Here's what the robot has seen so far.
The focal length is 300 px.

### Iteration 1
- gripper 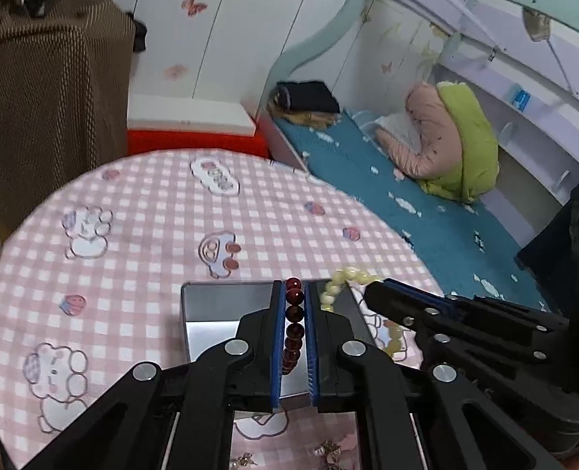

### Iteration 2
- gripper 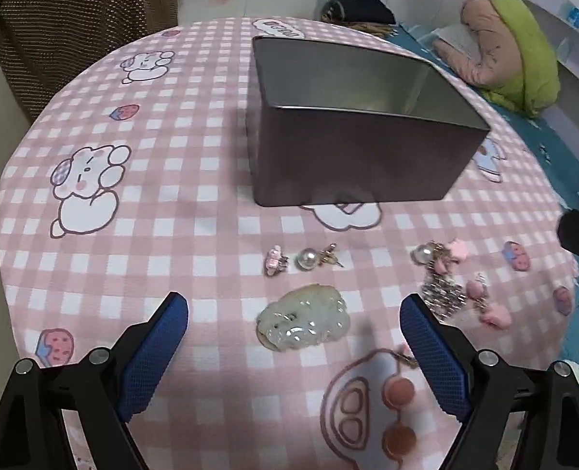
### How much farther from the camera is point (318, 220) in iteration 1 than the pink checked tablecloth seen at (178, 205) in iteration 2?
25.8 centimeters


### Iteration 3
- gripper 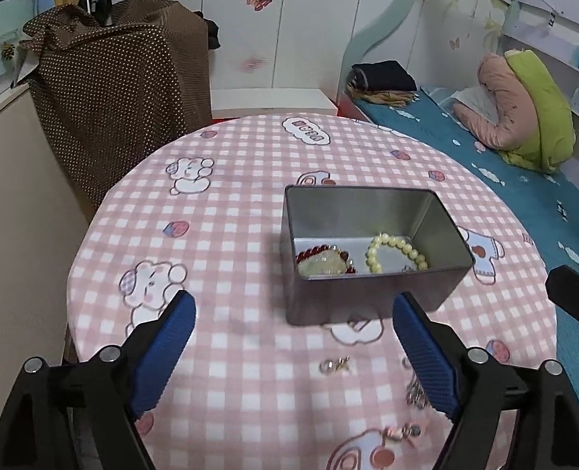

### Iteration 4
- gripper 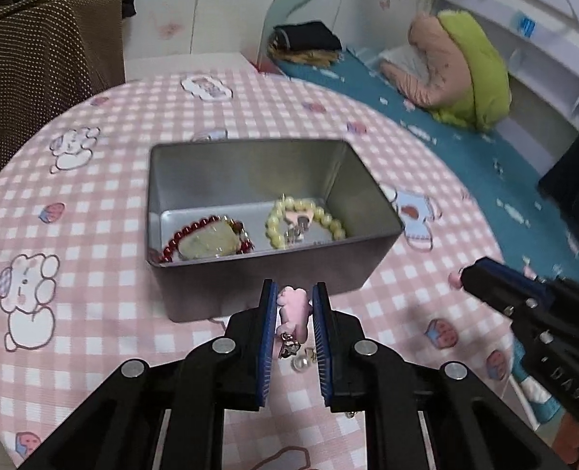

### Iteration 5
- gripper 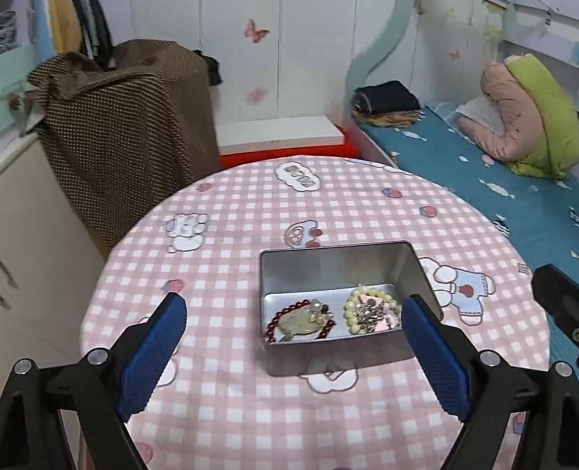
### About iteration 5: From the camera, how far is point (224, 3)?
106.6 centimeters

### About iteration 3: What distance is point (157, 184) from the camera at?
33.0 centimeters

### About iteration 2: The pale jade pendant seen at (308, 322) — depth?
13.7 centimeters

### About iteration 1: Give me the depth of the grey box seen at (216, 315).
25.0 centimeters

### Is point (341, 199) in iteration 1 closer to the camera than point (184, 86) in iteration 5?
yes

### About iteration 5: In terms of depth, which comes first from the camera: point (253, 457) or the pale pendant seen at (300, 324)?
point (253, 457)

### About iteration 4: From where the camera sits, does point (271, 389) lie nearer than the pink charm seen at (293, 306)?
no

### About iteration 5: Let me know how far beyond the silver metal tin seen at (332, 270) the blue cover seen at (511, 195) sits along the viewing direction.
65.3 centimeters

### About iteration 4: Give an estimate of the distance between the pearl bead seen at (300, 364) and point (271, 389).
2.4 centimeters

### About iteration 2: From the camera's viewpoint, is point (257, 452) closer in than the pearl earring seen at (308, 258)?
yes

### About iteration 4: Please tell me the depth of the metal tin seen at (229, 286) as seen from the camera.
15.1 centimeters

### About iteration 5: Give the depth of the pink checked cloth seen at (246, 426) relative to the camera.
20.5 centimeters

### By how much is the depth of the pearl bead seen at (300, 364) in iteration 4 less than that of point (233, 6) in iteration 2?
95.0 centimeters

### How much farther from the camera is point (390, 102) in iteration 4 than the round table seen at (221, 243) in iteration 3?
90.2 centimeters

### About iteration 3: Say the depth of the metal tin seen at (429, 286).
20.5 centimeters

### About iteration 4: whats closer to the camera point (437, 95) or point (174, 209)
point (174, 209)

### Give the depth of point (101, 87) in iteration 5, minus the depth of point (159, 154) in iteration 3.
24.9 centimeters

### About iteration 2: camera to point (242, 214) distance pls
16.6 centimeters

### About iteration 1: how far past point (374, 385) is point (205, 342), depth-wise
18.0 centimeters

